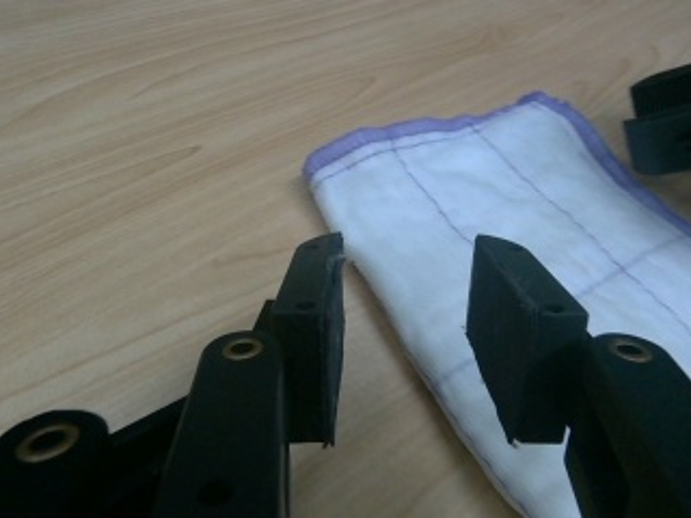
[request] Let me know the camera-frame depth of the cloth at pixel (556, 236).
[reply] Approx. 17.2 centimeters
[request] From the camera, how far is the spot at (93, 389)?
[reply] Approx. 13.6 centimeters
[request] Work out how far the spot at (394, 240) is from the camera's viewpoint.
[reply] Approx. 16.4 centimeters
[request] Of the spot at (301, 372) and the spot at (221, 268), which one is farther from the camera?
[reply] The spot at (221, 268)
